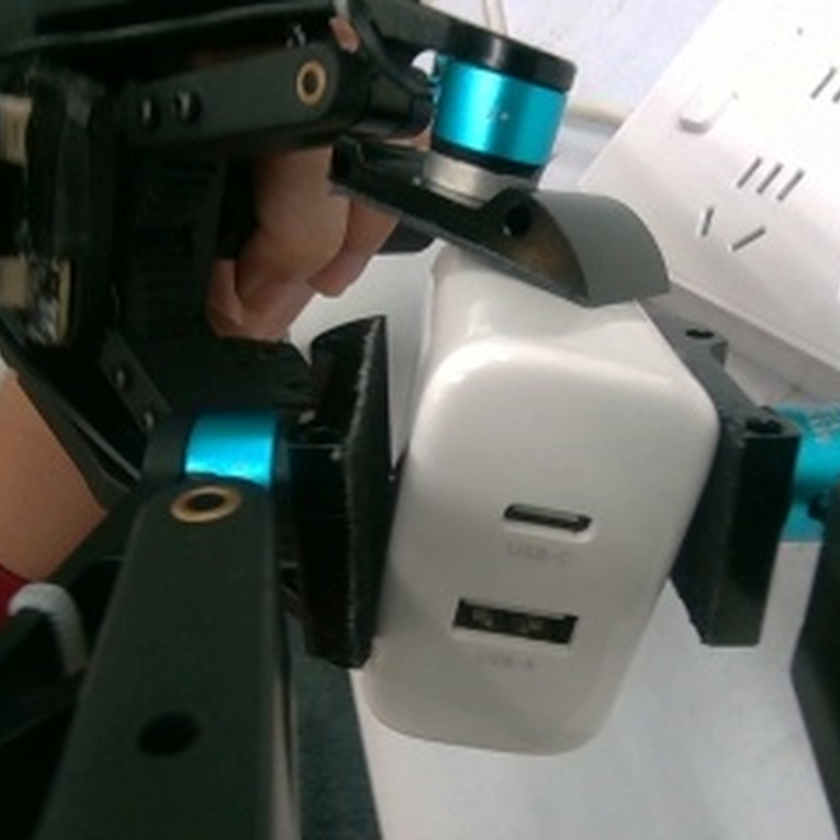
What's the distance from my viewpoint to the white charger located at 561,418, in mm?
Approximately 84 mm.
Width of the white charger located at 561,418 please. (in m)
Approximately 0.033 m.
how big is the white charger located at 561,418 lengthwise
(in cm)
Approximately 5.8 cm.
